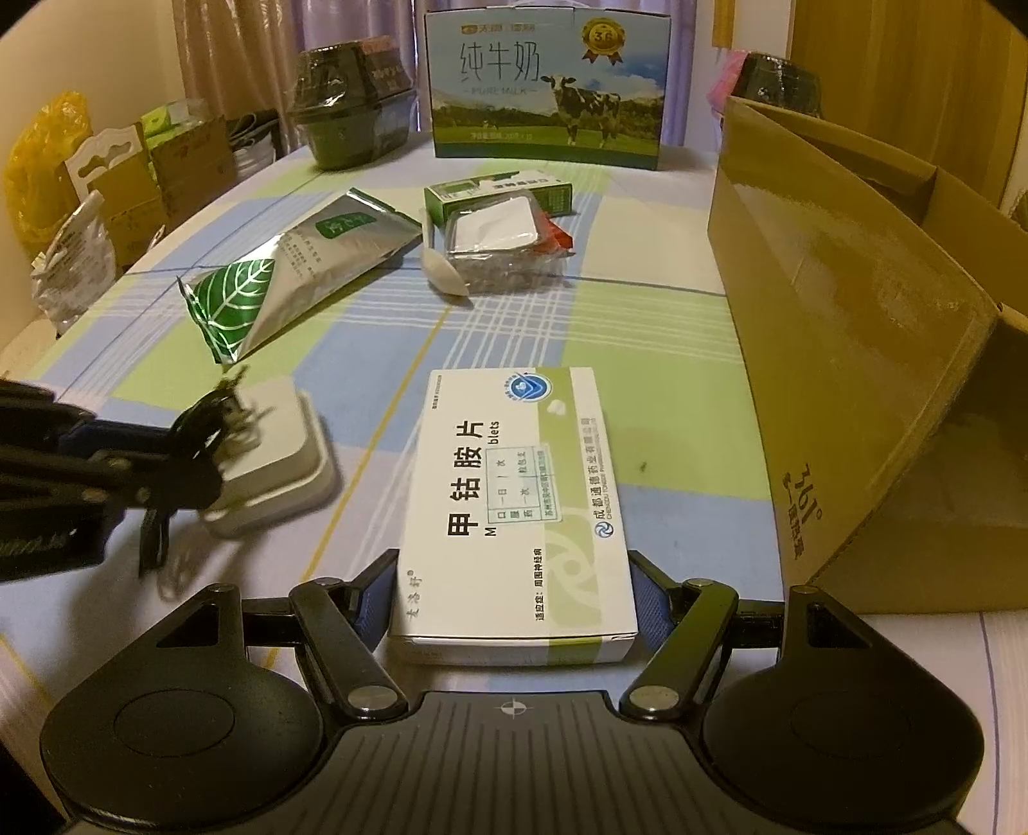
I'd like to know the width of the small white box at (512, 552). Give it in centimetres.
6.2 cm
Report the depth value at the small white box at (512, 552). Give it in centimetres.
12.9 cm
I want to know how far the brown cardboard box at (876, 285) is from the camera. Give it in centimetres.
10.3 cm
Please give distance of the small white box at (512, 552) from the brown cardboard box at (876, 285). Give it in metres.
0.131 m
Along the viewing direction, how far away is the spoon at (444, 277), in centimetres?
28.2 cm
